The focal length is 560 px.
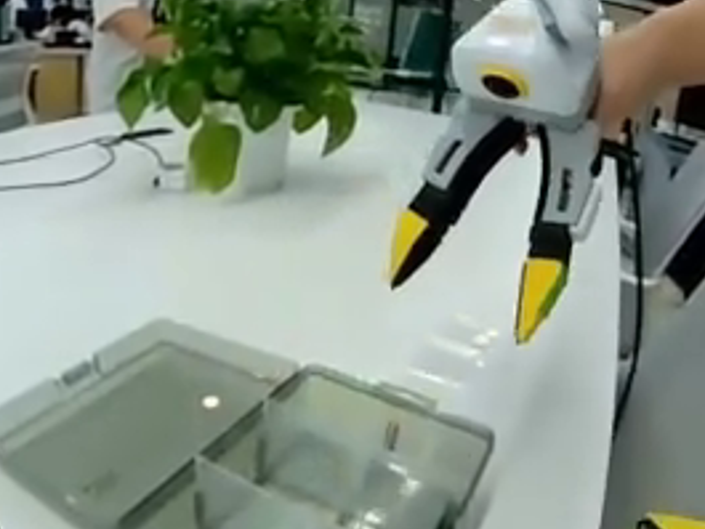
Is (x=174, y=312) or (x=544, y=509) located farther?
(x=174, y=312)

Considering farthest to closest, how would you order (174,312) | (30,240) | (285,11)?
(285,11) > (30,240) > (174,312)

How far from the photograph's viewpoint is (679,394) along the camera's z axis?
0.34 metres

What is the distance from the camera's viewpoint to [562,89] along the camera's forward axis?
0.878ft

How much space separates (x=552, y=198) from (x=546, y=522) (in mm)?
181

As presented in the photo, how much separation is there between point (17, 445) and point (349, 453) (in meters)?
0.18

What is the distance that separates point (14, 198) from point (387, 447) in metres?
0.60

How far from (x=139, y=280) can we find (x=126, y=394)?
0.663 ft

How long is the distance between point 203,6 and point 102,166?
0.31 meters

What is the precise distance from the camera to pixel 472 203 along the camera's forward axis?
86.4cm

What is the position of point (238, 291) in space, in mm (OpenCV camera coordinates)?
(-101, 23, 487)

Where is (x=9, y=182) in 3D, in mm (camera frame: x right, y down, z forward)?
(-497, -125, 701)

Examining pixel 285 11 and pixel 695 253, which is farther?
pixel 695 253

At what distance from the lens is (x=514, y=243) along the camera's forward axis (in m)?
0.71

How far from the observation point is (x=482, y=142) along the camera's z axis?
327 millimetres

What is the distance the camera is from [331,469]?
299 mm

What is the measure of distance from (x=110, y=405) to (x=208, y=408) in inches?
2.21

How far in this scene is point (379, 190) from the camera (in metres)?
0.86

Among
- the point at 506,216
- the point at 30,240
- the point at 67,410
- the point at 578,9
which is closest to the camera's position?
the point at 578,9

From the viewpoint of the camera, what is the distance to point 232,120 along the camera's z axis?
0.67 meters

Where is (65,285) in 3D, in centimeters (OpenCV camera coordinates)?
(-25.3, 1.7, 44.9)

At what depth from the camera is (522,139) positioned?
1.085ft

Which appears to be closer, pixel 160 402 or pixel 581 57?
pixel 581 57
